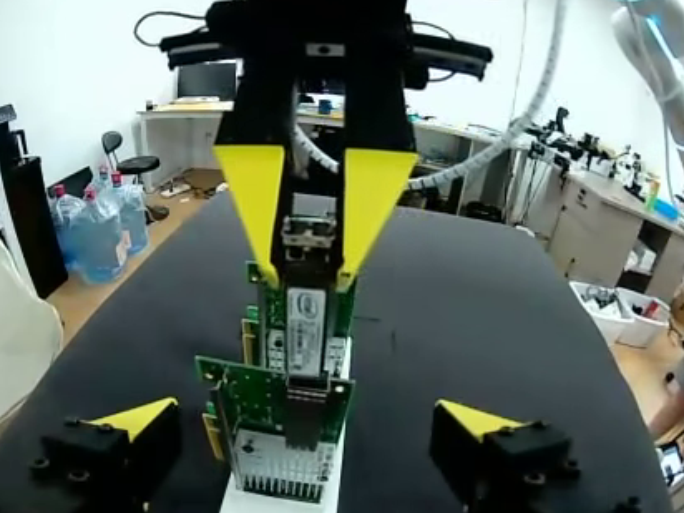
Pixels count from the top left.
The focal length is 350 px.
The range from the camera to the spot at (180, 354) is 31.0 cm.
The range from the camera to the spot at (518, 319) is 42.8 cm.
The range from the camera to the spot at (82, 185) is 186.2 cm.
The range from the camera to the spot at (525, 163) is 237.0 cm.
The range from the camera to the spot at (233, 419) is 14.1 cm.
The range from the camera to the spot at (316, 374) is 12.3 cm.
